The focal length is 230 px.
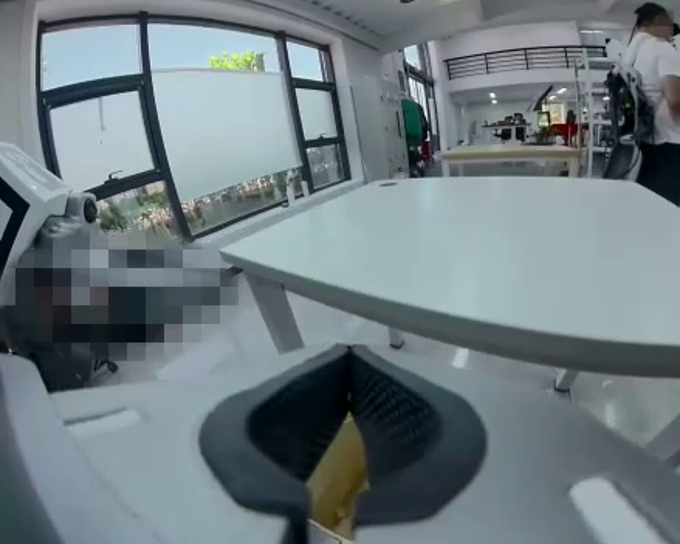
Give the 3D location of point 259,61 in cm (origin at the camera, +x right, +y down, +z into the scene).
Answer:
(-97.2, -232.9, 192.6)

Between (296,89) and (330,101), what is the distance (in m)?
0.659

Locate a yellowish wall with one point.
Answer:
(338, 476)

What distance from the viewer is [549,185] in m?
0.393

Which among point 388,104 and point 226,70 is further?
point 388,104

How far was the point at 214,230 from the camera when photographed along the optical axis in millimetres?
2098

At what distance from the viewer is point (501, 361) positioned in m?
0.831

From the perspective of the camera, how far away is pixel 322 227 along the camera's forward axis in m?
0.410

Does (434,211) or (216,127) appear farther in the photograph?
(216,127)

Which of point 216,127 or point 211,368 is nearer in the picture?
point 211,368

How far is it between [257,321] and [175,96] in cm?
204.2

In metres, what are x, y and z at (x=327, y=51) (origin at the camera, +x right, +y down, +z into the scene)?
(-0.234, -3.139, 2.467)

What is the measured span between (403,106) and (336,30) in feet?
5.476

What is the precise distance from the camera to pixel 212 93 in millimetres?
1711

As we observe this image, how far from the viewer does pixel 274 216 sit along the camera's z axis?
2323 mm

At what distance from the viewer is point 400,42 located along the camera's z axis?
2627mm

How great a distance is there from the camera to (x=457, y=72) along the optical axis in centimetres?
408.6

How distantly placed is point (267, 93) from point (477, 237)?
2.891 metres
